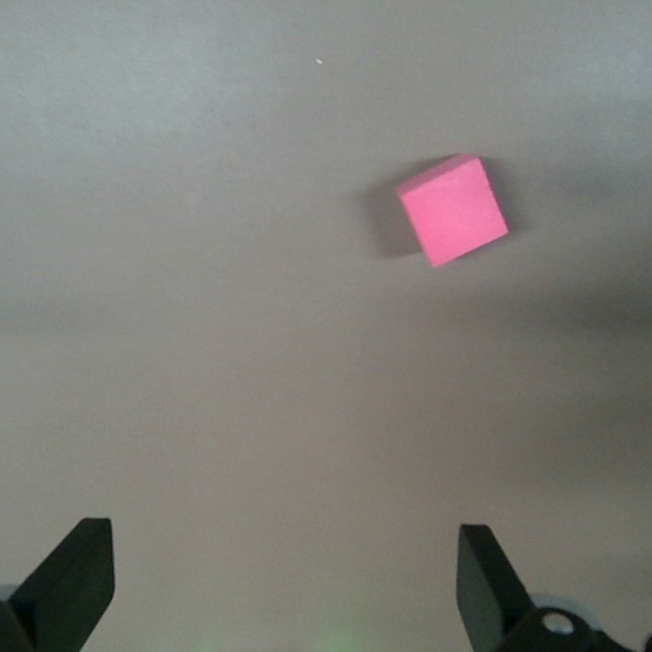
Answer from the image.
Moving straight along its axis, the tool tip reaches the level of the red cube located at <451, 210> after 26.9 centimeters.
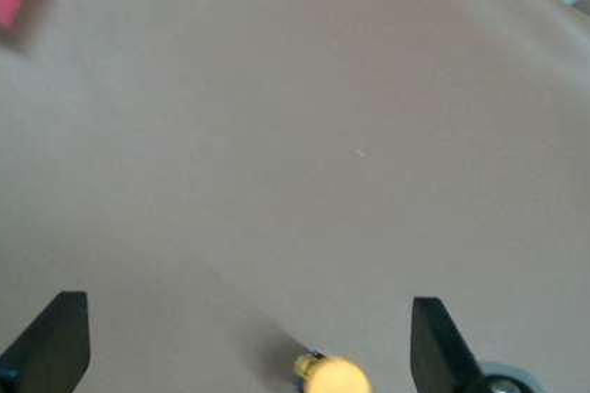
Moving straight along its axis, the tool tip reaches the level of the button after 14.9 centimeters.
